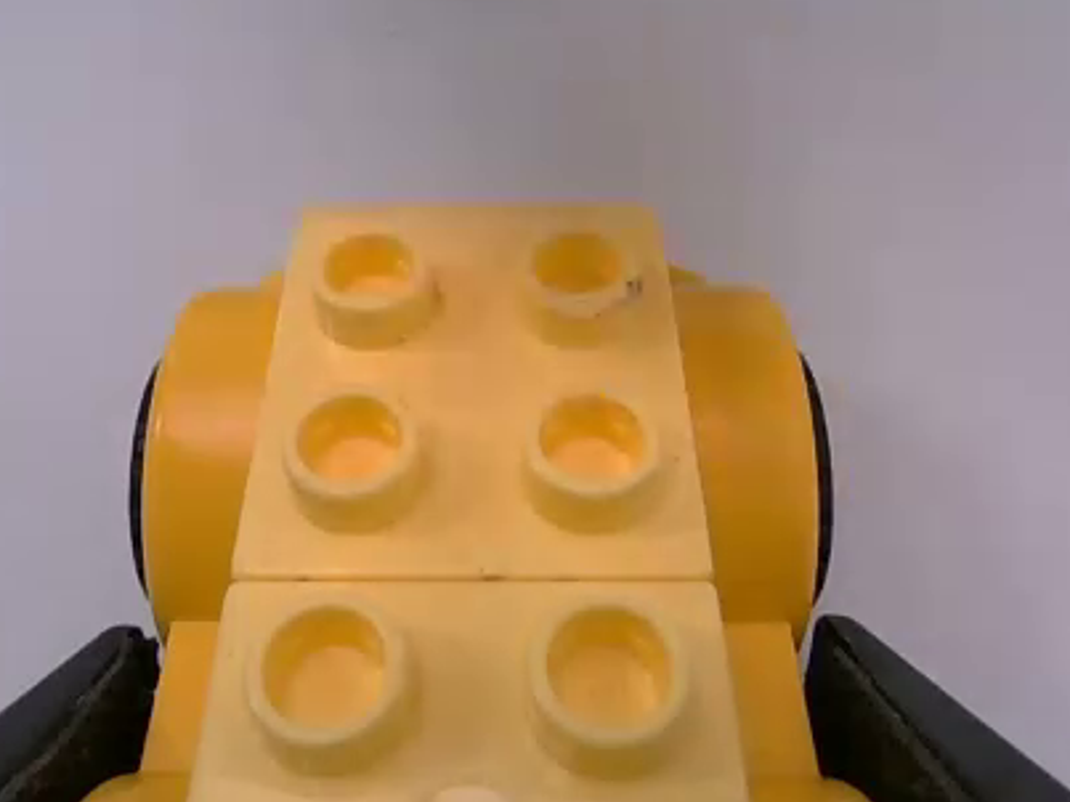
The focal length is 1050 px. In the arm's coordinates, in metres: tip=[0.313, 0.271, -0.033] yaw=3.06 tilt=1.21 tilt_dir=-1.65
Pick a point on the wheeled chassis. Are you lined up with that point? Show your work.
Wheeled chassis: at (476, 519)
Spot straight below the gripper: (483, 686)
Gap right in the picture ≈ 0.000 m
Gap up in the picture ≈ -0.001 m
Picture right, in the arm's axes = (cos(yaw), sin(yaw)) = (cos(3.06), sin(3.06)) = (-0.997, 0.082)
Picture up, in the arm's axes = (-sin(yaw), cos(yaw)) = (-0.082, -0.997)
Move = gap right × picture right + gap up × picture up = 0.000 × (-0.997, 0.082) + (-0.001) × (-0.082, -0.997) = (0.000, 0.001) m
Target = tip + move = (0.313, 0.271) + (0.000, 0.001) = (0.313, 0.272) m
Length of the move = √(0.000² + 0.001²) = 0.001 m
Lined up (within 0.02 m)? 0.001 < 0.02, so yes
